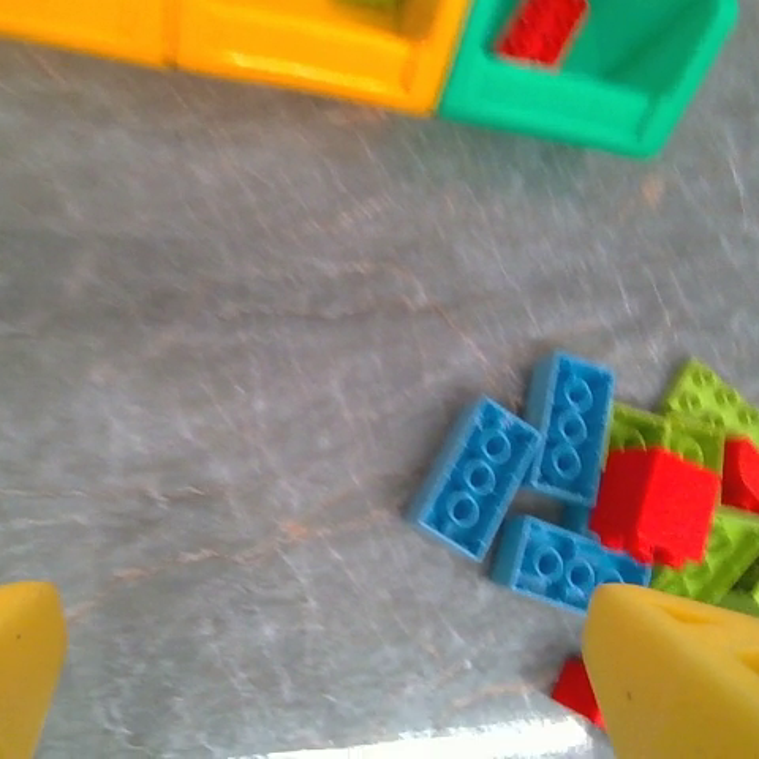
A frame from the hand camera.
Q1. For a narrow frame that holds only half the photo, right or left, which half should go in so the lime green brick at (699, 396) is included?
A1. right

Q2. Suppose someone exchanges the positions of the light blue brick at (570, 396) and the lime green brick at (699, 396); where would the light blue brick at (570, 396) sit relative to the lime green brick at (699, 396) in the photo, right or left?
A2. right

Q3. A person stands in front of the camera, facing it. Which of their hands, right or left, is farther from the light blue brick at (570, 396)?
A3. right

